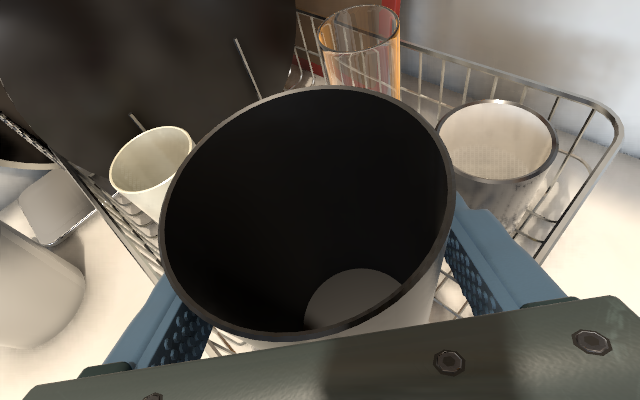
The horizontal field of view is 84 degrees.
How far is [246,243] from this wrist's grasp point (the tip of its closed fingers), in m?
0.04

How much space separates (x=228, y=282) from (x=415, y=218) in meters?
0.08

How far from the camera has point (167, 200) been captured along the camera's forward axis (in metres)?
0.11

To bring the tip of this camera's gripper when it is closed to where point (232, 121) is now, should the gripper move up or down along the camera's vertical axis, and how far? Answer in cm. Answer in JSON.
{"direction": "up", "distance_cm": 3.8}

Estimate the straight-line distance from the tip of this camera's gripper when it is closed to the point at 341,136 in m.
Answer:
0.04

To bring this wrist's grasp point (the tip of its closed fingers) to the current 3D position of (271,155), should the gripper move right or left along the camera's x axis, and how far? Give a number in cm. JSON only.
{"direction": "left", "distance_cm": 2.2}

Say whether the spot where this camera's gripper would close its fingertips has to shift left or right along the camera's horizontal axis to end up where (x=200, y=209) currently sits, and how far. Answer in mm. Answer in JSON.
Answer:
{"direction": "left", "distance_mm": 45}

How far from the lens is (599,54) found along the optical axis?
29.7cm

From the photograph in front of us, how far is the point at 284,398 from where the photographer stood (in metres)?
0.06

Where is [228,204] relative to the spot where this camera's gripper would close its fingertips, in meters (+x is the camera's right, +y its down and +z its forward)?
(-0.039, -0.008, -0.012)

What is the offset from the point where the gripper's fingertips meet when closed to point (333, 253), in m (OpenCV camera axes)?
(0.006, 0.024, 0.070)

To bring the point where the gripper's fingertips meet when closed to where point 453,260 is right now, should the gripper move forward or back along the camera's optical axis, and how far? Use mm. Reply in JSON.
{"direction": "back", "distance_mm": 38}

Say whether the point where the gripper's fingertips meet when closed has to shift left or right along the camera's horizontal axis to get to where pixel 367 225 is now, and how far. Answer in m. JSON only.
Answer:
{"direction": "right", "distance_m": 0.024}

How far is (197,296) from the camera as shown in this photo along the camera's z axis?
97 mm

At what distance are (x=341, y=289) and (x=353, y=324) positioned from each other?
16.6cm

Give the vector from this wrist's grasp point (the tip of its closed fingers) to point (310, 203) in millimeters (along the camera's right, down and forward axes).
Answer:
(-7, -8, 25)

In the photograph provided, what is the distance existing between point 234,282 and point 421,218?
79 mm

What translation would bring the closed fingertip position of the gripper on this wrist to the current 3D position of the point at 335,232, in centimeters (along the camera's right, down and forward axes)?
(0.7, 0.9, 5.1)

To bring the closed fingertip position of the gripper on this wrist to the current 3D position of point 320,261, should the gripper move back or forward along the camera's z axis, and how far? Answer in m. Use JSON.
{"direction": "forward", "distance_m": 0.071}

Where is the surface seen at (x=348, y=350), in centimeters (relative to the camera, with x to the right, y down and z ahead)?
(0.5, 2.6, 6.1)
